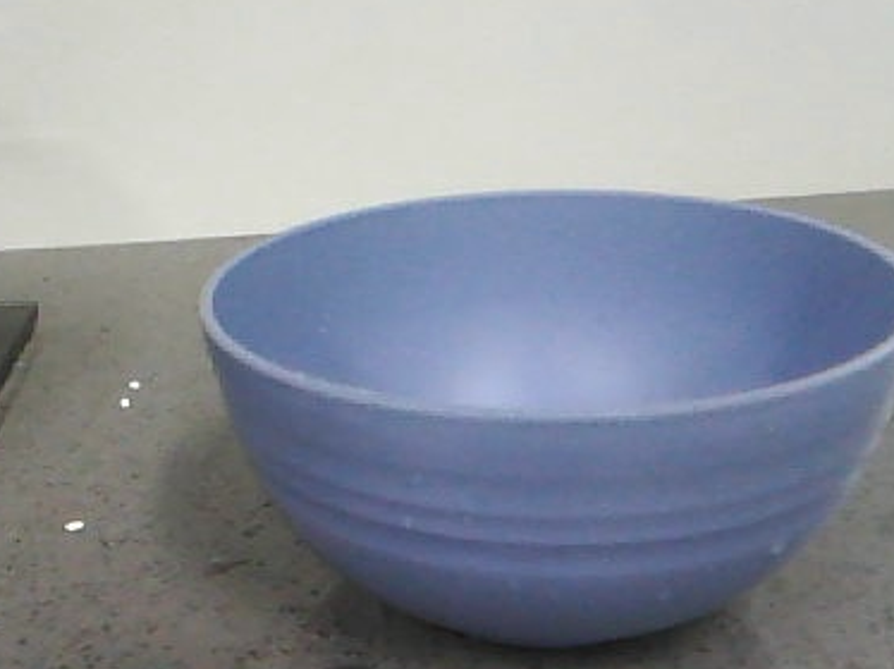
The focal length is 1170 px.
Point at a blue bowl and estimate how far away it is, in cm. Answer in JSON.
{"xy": [553, 416], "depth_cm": 18.9}
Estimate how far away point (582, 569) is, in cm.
20.8
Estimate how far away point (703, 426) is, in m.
0.19
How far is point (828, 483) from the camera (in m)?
0.21
